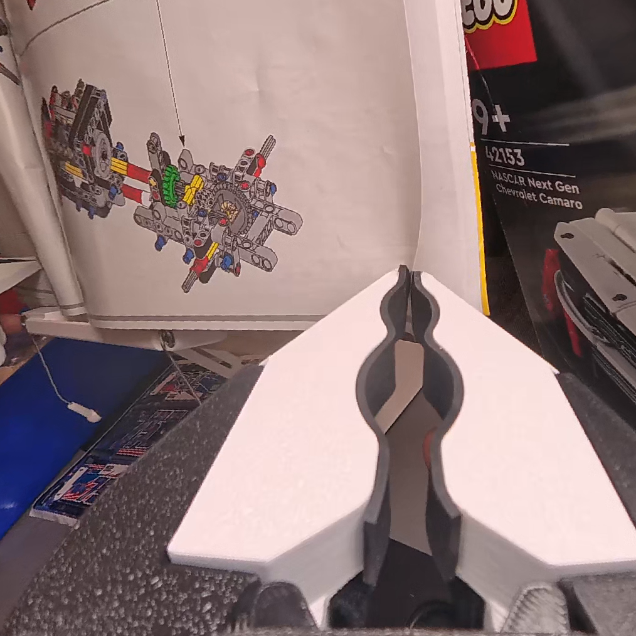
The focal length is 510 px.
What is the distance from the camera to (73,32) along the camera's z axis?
0.782 feet

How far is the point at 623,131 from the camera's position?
12.4 centimetres

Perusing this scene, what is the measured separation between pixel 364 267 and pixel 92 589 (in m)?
0.122

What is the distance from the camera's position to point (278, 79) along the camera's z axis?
0.571 feet

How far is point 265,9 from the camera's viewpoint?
0.561 feet

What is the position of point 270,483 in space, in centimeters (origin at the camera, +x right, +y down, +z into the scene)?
(-0.6, 2.4, 7.6)

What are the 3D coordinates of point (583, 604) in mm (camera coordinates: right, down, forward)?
(31, 34, 54)

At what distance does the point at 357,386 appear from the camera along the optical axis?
9.1 cm

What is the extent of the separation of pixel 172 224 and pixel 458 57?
0.137 metres

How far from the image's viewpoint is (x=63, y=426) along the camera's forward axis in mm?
570

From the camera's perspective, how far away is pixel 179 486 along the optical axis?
78 mm

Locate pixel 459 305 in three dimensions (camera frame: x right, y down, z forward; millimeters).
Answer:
(35, -3, 116)

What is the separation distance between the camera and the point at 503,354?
0.309 ft

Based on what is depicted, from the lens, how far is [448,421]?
9.2cm
